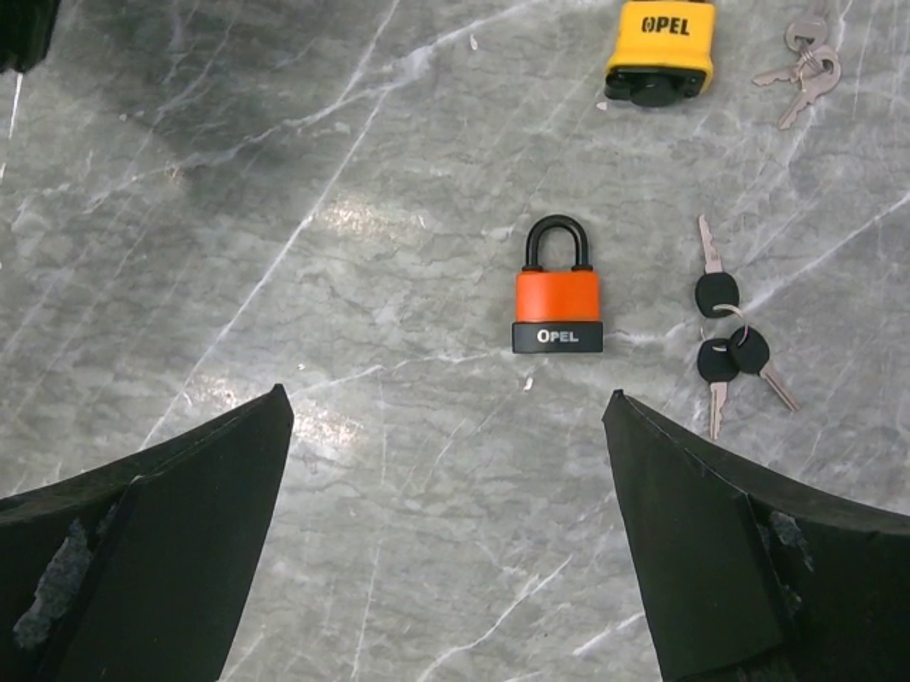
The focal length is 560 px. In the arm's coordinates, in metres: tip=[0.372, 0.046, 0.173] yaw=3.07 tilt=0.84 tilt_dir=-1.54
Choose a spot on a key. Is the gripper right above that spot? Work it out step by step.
Key: pixel (750, 351)
Going straight down, the gripper lands at: (493, 360)
Error right in the picture ≈ 0.133 m
Error up in the picture ≈ 0.007 m
Picture right, in the arm's axes = (cos(yaw), sin(yaw)) = (cos(3.07), sin(3.07)) = (-0.997, 0.072)
Picture up, in the arm's axes = (-sin(yaw), cos(yaw)) = (-0.072, -0.997)
Move = error right × picture right + error up × picture up = 0.133 × (-0.997, 0.072) + 0.007 × (-0.072, -0.997) = (-0.133, 0.003) m
New position = tip + move = (0.372, 0.046) + (-0.133, 0.003) = (0.239, 0.049) m
Length of the move = √((-0.133)² + 0.003²) = 0.133 m
Lined up (within 0.02 m)? 0.133 ≥ 0.02, so no
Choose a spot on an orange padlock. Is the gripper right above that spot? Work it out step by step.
Orange padlock: pixel (558, 304)
Going straight down, the gripper lands at: (493, 360)
Error right in the picture ≈ 0.035 m
Error up in the picture ≈ 0.031 m
Picture right, in the arm's axes = (cos(yaw), sin(yaw)) = (cos(3.07), sin(3.07)) = (-0.997, 0.072)
Picture up, in the arm's axes = (-sin(yaw), cos(yaw)) = (-0.072, -0.997)
Move = error right × picture right + error up × picture up = 0.035 × (-0.997, 0.072) + 0.031 × (-0.072, -0.997) = (-0.037, -0.028) m
New position = tip + move = (0.372, 0.046) + (-0.037, -0.028) = (0.335, 0.018) m
Length of the move = √((-0.037)² + (-0.028)²) = 0.046 m
Lined up (within 0.02 m)? 0.046 ≥ 0.02, so no
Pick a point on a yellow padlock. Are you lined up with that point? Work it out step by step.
Yellow padlock: pixel (659, 67)
Going straight down, the gripper lands at: (493, 360)
Error right in the picture ≈ 0.081 m
Error up in the picture ≈ 0.142 m
Picture right, in the arm's axes = (cos(yaw), sin(yaw)) = (cos(3.07), sin(3.07)) = (-0.997, 0.072)
Picture up, in the arm's axes = (-sin(yaw), cos(yaw)) = (-0.072, -0.997)
Move = error right × picture right + error up × picture up = 0.081 × (-0.997, 0.072) + 0.142 × (-0.072, -0.997) = (-0.091, -0.136) m
New position = tip + move = (0.372, 0.046) + (-0.091, -0.136) = (0.281, -0.090) m
Length of the move = √((-0.091)² + (-0.136)²) = 0.164 m
Lined up (within 0.02 m)? 0.164 ≥ 0.02, so no
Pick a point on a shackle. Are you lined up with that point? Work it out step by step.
Shackle: pixel (555, 220)
Going straight down, the gripper lands at: (493, 360)
Error right in the picture ≈ 0.034 m
Error up in the picture ≈ 0.075 m
Picture right, in the arm's axes = (cos(yaw), sin(yaw)) = (cos(3.07), sin(3.07)) = (-0.997, 0.072)
Picture up, in the arm's axes = (-sin(yaw), cos(yaw)) = (-0.072, -0.997)
Move = error right × picture right + error up × picture up = 0.034 × (-0.997, 0.072) + 0.075 × (-0.072, -0.997) = (-0.039, -0.072) m
New position = tip + move = (0.372, 0.046) + (-0.039, -0.072) = (0.333, -0.026) m
Length of the move = √((-0.039)² + (-0.072)²) = 0.082 m
Lined up (within 0.02 m)? 0.082 ≥ 0.02, so no
